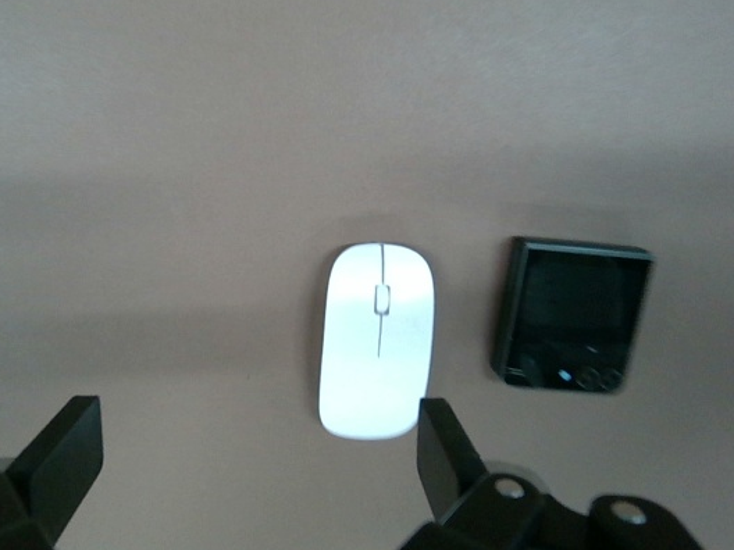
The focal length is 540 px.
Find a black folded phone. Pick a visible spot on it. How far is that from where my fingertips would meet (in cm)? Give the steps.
Where the fingertips would meet: pixel (259, 427), depth ≈ 16.4 cm
Black folded phone: pixel (570, 317), depth ≈ 29.1 cm
Forward = object depth − fingertip depth = 29.1 − 16.4 = 12.7 cm
Right of the fingertips ≈ 16.1 cm
Down from the fingertips ≈ -1.1 cm
Straight-line distance = √(forward² + right² + down²) = √(12.7² + 16.1² + (-1.1)²) = 20.5 cm
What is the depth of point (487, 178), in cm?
28.6
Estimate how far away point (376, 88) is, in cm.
27.7
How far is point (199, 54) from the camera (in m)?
0.272
